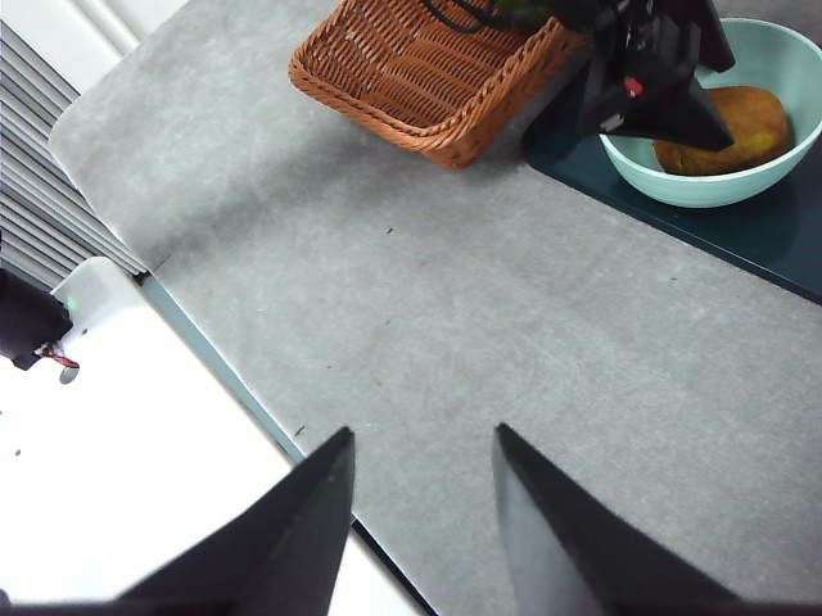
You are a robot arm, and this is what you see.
[request] Which side should the gripper move toward to increase its distance from the bowl at (719, 191)?
[reply] left
[request] are the fingers sitting to the left of the yellow-brown fruit at (755, 121)? True or false?
[reply] true
[request] Assess: does a 300mm forward motion of the gripper leave the fingertips short of the yellow-brown fruit at (755, 121)? True or false?
[reply] false
